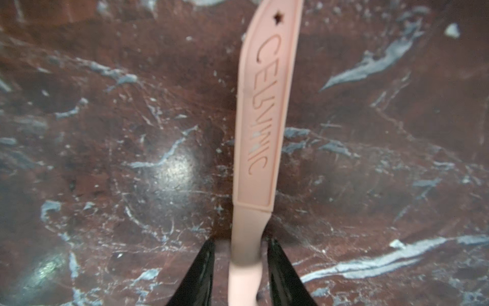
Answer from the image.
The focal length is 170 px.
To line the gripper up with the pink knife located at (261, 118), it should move 8 millimetres to the right and 67 millimetres up.
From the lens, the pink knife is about 69 millimetres away.
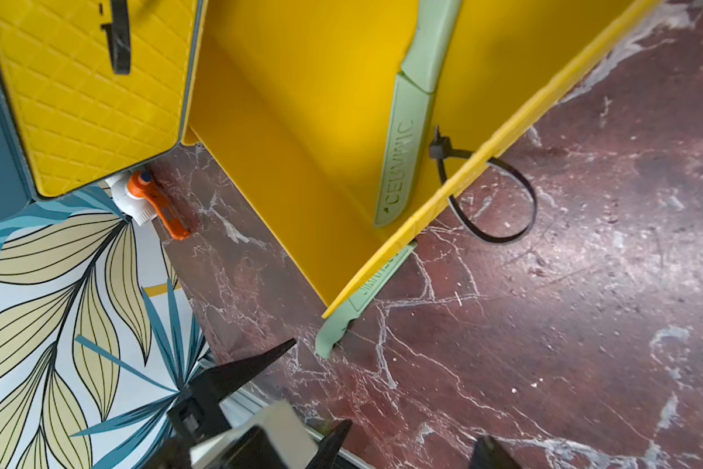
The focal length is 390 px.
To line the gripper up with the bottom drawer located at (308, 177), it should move 13 millimetres to the left and 7 millimetres up.
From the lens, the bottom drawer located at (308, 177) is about 243 millimetres away.
